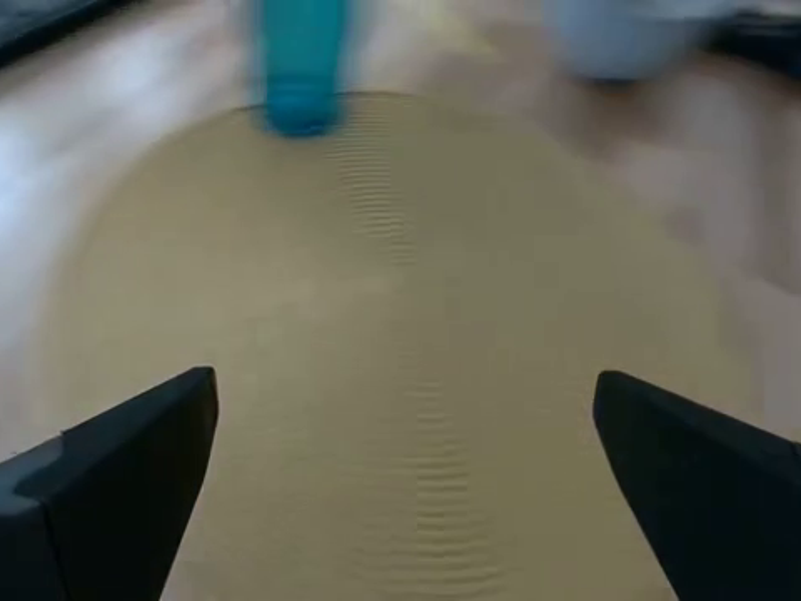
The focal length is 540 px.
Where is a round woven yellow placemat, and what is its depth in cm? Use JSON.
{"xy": [403, 267], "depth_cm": 31.0}
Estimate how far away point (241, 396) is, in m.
0.253
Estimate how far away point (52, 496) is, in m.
0.059
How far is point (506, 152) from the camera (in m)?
0.387
